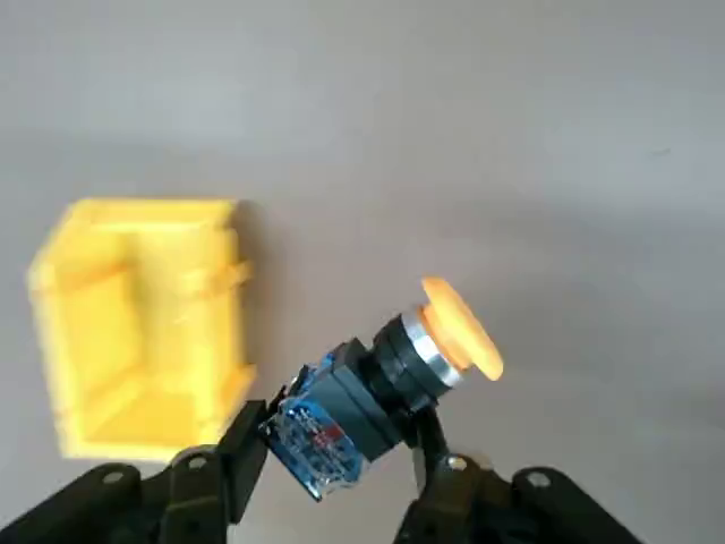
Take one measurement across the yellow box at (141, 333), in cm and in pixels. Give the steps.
Real size ≈ 18.1 cm
Opposite edges: (136, 200), (147, 458)
Size in the image = √((147 - 136)² + (458 - 200)²) = 258 px
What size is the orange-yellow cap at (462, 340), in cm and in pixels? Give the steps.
Real size ≈ 3.5 cm
Opposite edges: (422, 284), (489, 378)
Size in the image = √((489 - 422)² + (378 - 284)²) = 115 px
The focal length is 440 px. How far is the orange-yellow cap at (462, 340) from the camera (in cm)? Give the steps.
Depth = focal length × real size / size in the image = 440 × 3.5 / 115 = 13.4 cm
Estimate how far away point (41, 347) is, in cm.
38.9
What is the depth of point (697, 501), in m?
0.371
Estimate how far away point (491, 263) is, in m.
0.334
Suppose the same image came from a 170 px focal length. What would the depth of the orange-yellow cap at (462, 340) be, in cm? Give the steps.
Depth = focal length × real size / size in the image = 170 × 3.5 / 115 = 5.2 cm
